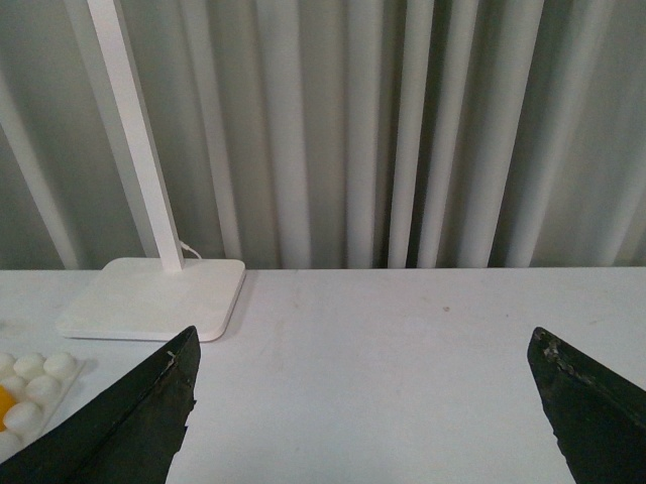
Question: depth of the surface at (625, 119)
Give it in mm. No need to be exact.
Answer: Maybe 524 mm.

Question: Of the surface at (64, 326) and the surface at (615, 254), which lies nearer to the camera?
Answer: The surface at (64, 326), by the look of it.

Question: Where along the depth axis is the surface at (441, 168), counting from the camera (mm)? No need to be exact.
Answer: 536 mm from the camera.

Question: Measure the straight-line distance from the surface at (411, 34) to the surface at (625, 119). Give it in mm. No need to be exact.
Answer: About 313 mm, straight-line.

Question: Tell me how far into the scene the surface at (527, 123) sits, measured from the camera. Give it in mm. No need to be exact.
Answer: 531 mm from the camera.

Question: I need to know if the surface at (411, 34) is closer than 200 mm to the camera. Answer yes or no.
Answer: No

